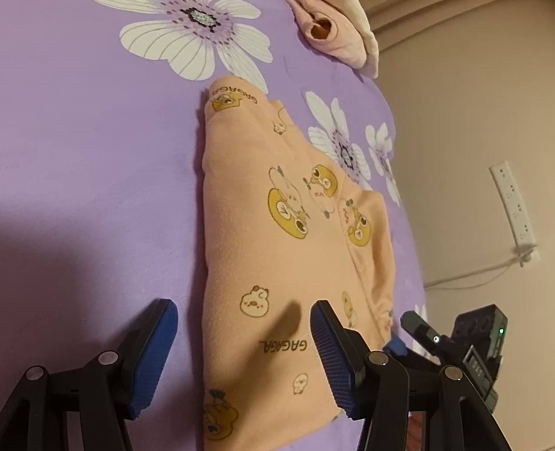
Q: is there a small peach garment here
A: yes
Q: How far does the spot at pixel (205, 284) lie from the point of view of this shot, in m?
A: approximately 0.132 m
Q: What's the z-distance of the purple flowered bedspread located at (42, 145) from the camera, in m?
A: approximately 0.084 m
